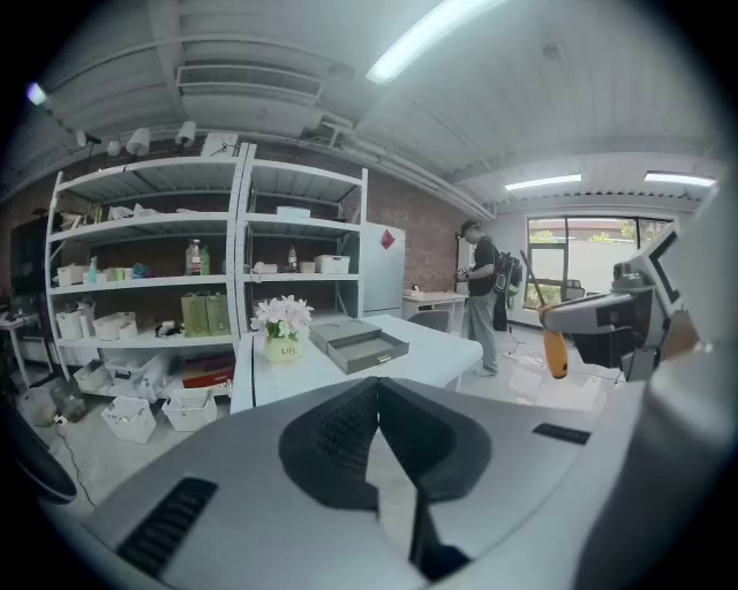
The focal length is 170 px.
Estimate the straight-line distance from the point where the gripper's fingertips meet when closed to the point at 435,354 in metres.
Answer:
0.524

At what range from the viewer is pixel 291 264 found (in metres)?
1.300

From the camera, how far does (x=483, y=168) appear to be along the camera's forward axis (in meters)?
2.149

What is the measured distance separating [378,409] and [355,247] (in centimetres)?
153.4

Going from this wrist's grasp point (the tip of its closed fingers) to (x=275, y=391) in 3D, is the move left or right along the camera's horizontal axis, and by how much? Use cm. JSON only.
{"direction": "left", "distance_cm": 22.8}

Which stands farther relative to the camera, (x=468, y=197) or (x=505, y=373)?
(x=468, y=197)

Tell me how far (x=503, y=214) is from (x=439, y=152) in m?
2.800

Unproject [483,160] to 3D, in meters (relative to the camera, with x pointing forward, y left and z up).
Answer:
(1.825, -1.576, 1.887)

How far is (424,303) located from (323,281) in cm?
127.9

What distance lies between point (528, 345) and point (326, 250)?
3618 millimetres

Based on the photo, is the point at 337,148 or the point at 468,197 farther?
the point at 468,197

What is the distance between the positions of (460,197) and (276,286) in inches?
135.74

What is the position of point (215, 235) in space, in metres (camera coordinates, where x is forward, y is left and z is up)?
(1.284, 1.491, 0.567)

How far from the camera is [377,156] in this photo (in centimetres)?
185.1

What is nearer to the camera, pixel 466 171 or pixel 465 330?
pixel 466 171

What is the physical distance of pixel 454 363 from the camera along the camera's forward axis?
0.509 metres

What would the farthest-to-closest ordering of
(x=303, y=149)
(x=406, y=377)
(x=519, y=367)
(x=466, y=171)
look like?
(x=466, y=171) > (x=519, y=367) > (x=303, y=149) > (x=406, y=377)

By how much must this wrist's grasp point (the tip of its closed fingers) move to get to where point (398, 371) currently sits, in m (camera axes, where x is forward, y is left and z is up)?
(0.347, -0.067, -0.161)

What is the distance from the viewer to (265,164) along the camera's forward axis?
970 millimetres

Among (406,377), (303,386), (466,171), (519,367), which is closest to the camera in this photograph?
(303,386)

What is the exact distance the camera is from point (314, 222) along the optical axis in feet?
3.997

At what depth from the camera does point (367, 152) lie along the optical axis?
1.772 metres

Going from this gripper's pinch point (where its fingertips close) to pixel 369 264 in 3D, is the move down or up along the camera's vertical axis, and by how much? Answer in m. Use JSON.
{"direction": "up", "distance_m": 0.340}

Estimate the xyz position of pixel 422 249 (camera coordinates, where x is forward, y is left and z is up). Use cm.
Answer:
(281.6, -86.4, 76.7)

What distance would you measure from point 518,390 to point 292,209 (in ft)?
8.874

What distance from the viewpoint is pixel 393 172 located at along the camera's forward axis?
2.135 meters

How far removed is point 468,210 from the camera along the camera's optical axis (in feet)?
11.153
